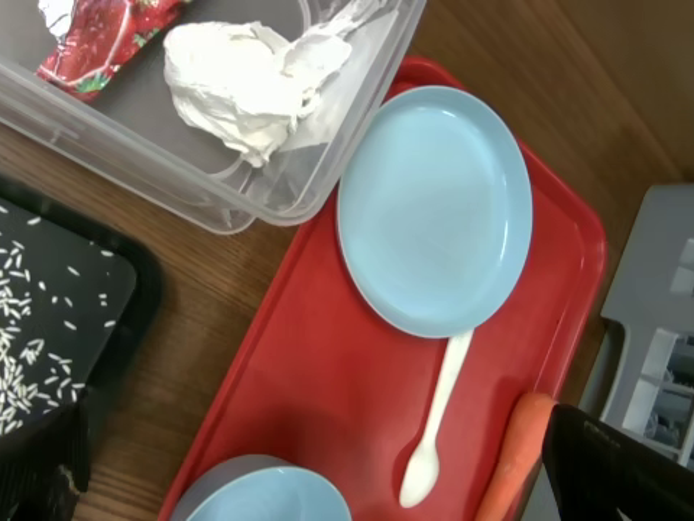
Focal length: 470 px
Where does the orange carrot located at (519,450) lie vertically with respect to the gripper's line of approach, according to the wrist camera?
24.5 cm down

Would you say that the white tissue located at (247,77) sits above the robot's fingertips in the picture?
yes

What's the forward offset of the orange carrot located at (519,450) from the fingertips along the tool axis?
21.5 cm

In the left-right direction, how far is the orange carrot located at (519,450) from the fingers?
16.9 cm right

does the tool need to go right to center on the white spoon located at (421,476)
yes

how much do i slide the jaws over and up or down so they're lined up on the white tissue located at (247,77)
3.7 cm left, 5.1 cm up

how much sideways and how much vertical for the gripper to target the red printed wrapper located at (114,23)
10.8 cm left, 7.7 cm up

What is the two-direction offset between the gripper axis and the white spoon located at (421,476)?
8.0 cm right, 24.0 cm down

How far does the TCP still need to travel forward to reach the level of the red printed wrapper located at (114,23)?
20.5 cm

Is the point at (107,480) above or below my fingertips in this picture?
below

